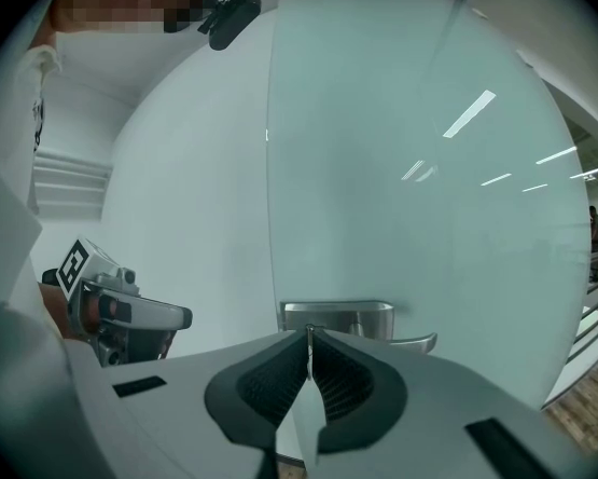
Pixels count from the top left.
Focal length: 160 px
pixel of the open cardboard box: Not in this picture
lock plate position in the image: x=339, y=318
the spot at x=169, y=275 depth estimate: 39.3cm
the spot at x=391, y=243 depth: 22.3cm
